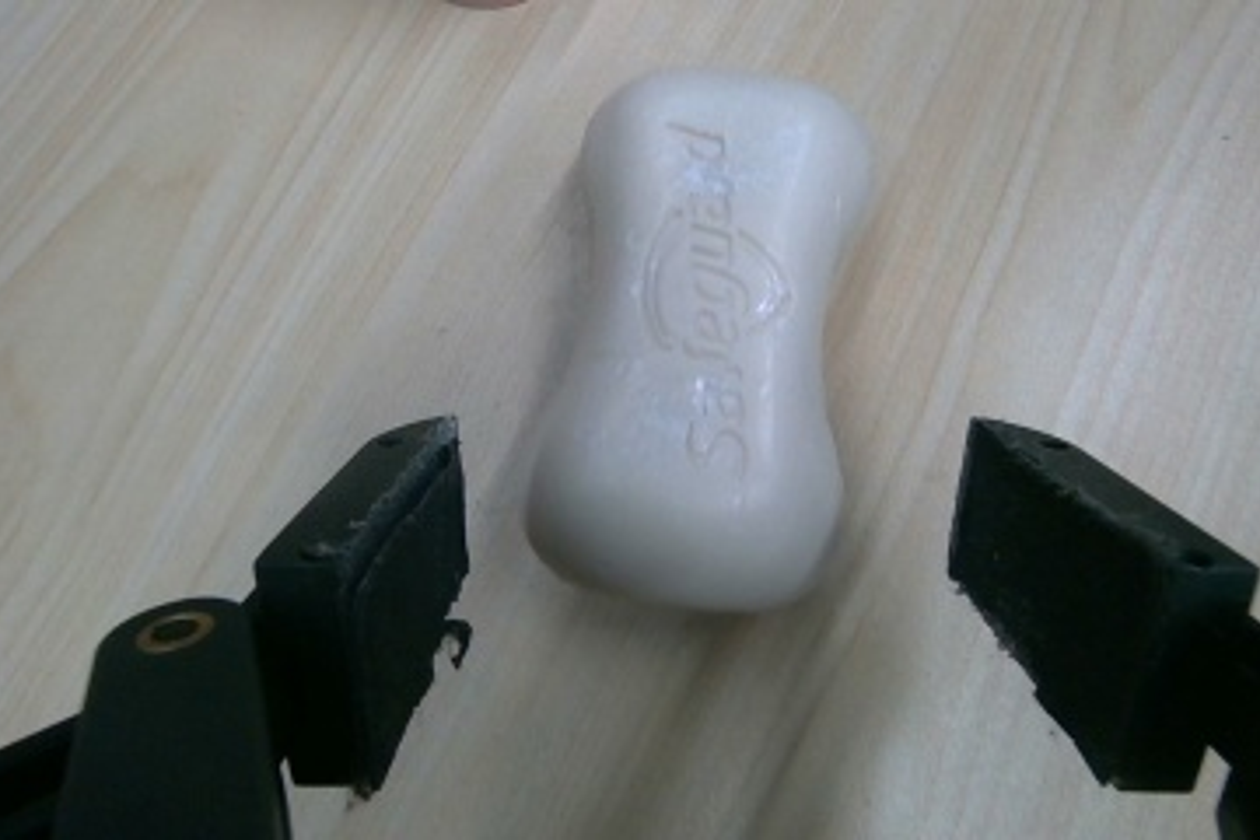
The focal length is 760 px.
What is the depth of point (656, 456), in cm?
10.9
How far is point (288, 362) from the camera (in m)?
0.150
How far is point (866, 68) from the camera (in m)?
0.160
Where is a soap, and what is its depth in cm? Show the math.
Pixel: (708, 330)
Opposite edges: (670, 603), (740, 75)
Size in pixels = sqrt((740 - 670)^2 + (603 - 75)^2) = 533 px
Real size ≈ 8.6 cm
Distance from the camera = focal length * real size / size in pixels = 760 * 8.6 / 533 = 12.3 cm
